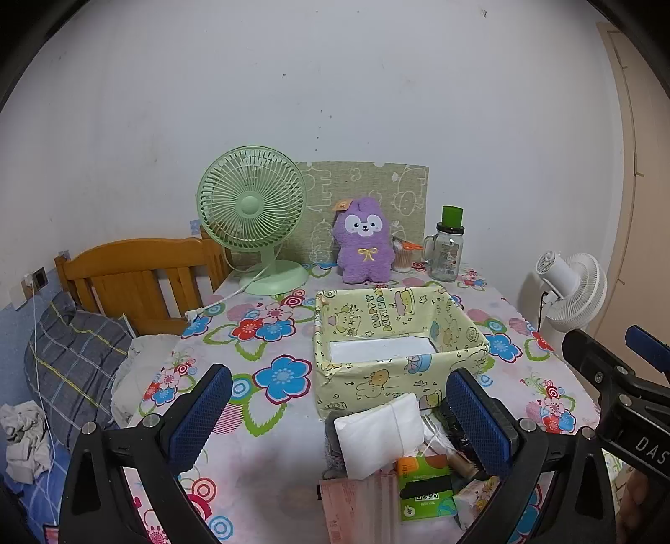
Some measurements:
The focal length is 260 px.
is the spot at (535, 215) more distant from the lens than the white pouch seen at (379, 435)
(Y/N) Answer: Y
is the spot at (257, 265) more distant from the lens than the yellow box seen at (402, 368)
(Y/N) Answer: Y
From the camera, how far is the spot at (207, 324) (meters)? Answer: About 0.458 m.
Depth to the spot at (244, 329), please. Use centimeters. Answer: Roughly 45.0 cm from the viewpoint.
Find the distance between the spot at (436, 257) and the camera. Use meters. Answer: That's 0.603 m.
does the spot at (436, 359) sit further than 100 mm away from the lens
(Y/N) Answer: Y
